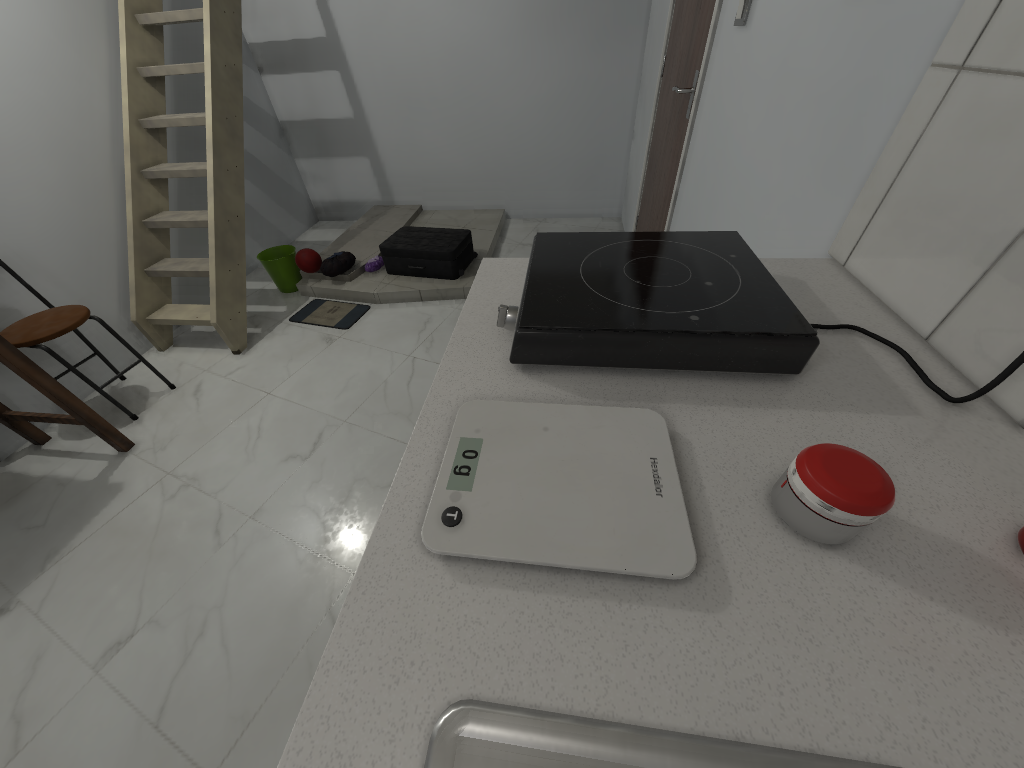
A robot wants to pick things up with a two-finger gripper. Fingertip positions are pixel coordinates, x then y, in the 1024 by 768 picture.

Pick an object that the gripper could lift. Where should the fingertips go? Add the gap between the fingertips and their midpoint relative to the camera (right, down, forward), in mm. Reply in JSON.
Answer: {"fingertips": [[775, 457], [888, 535]], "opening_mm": 84, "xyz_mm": [253, 88, 298]}

